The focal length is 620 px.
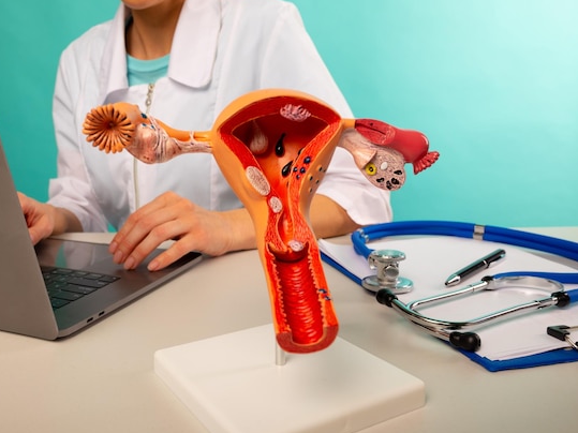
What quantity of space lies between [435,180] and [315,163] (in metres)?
2.15

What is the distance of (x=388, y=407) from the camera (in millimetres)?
394

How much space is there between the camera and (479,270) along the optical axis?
0.65 metres

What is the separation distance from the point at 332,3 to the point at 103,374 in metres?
2.11

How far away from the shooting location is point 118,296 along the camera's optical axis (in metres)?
0.60

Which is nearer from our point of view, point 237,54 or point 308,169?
point 308,169

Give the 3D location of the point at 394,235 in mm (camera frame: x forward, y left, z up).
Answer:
(839, -142, -25)

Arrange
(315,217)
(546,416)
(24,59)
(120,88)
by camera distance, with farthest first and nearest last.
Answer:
(24,59), (120,88), (315,217), (546,416)

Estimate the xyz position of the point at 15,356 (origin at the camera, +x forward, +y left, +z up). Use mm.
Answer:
(486, 216, -111)

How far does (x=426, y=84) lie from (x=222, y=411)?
7.29 ft

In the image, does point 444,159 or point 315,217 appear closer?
point 315,217

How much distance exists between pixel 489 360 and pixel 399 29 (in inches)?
83.1

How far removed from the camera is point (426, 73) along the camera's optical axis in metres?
2.41

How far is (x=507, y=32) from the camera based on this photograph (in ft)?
7.91

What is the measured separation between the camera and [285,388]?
40 cm

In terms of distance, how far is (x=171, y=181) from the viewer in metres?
1.11

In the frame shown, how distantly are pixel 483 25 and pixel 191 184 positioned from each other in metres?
1.72

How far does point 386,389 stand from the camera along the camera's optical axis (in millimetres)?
400

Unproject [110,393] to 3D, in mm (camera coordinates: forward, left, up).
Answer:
(425, 123, -123)

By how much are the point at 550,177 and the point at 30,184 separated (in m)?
2.06

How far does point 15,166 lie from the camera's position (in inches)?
90.4

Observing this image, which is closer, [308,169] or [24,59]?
[308,169]

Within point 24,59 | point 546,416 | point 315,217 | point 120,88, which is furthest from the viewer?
point 24,59
